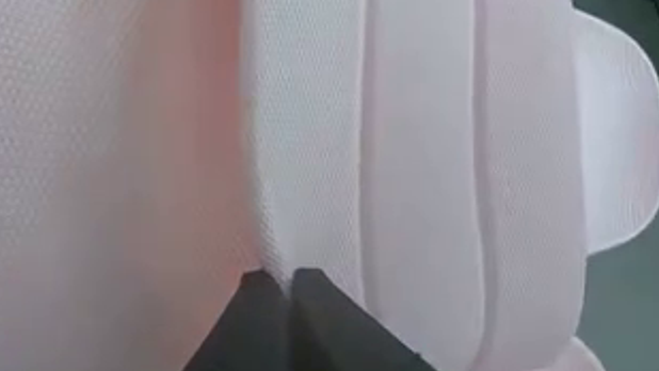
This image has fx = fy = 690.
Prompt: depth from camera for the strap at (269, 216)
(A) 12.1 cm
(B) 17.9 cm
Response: (A)

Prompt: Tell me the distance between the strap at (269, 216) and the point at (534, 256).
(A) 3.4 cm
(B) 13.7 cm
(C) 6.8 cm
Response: (C)

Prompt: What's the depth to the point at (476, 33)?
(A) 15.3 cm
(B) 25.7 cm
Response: (A)

